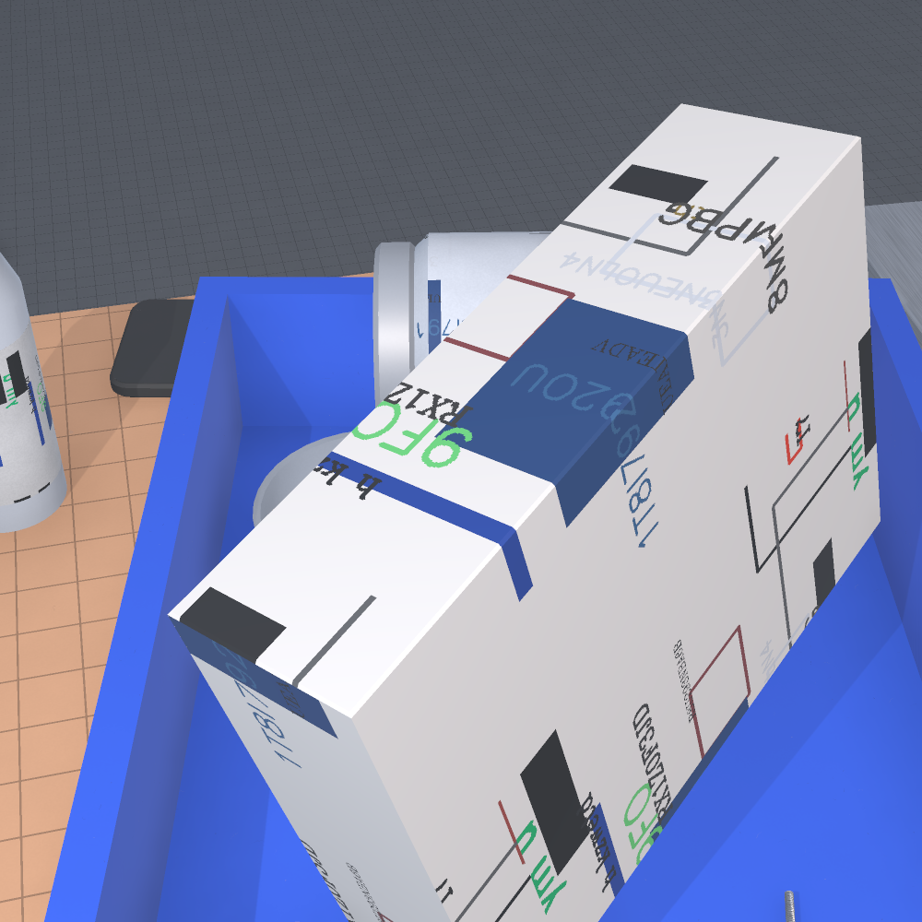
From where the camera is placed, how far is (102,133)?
101.73 inches

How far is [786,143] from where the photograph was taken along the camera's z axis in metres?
0.40

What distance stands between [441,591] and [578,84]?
8.410 feet

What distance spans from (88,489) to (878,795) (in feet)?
1.15

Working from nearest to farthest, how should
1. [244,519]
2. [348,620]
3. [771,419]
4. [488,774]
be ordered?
1. [348,620]
2. [488,774]
3. [771,419]
4. [244,519]

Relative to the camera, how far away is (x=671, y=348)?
0.35m

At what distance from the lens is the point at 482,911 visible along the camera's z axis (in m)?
0.36

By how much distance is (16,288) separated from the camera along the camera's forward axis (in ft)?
1.82

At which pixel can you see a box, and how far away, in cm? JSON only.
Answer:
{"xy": [566, 539], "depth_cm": 34.0}

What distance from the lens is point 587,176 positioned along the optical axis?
8.122ft

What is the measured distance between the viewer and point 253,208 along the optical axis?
93.83 inches

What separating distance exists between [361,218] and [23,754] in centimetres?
191.3

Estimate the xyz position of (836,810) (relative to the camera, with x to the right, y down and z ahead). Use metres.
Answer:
(0.130, 0.121, 0.496)

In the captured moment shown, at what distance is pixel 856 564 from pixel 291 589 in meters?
0.33

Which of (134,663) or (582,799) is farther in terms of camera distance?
(134,663)

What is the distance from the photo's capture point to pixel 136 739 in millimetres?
431

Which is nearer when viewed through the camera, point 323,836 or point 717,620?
point 323,836

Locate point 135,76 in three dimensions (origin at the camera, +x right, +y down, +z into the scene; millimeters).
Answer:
(-630, -744, 2765)
